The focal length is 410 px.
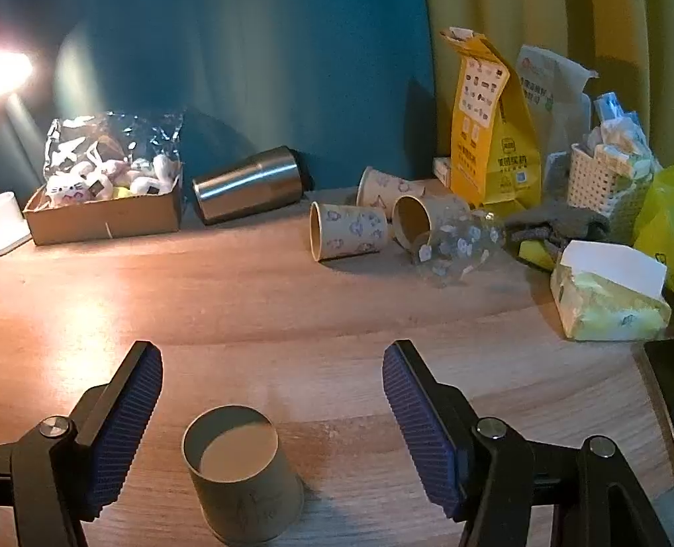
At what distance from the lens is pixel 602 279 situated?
0.335 m

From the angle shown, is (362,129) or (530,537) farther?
(362,129)

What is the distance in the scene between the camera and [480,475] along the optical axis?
0.073 m

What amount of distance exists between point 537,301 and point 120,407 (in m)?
0.422

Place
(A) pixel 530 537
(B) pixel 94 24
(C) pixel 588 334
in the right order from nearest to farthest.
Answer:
(A) pixel 530 537
(C) pixel 588 334
(B) pixel 94 24

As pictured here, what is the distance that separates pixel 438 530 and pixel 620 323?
255 millimetres

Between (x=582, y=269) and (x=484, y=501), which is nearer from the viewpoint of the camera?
(x=484, y=501)

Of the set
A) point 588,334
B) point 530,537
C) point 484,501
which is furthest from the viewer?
point 588,334

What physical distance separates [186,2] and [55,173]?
1.067 ft

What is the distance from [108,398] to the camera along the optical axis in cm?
8.0

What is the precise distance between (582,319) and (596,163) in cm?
21.4

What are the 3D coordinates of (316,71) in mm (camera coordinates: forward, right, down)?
(573, -23, -309)

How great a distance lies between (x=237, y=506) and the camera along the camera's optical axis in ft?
0.637

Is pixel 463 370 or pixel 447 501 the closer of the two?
pixel 447 501

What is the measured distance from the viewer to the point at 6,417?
0.270 m

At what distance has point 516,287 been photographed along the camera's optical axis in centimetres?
42.9

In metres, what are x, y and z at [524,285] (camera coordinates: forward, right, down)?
(0.431, 0.214, 0.017)

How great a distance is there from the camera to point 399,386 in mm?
112

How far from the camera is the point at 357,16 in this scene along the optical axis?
53.2 cm

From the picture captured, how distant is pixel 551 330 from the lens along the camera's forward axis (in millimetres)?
370

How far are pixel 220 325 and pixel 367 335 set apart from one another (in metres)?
0.146

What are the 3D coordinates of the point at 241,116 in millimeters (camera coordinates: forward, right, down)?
(607, -149, -251)

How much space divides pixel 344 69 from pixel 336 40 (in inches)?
1.92
